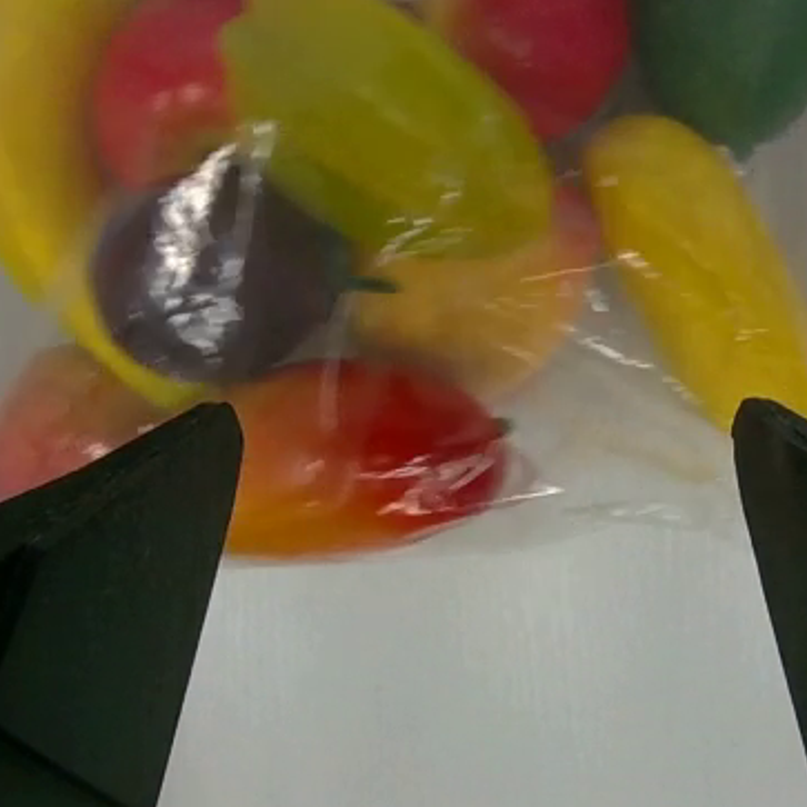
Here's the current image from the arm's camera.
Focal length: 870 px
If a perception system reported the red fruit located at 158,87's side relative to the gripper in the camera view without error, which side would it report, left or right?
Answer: left
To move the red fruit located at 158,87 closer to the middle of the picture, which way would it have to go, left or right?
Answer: right
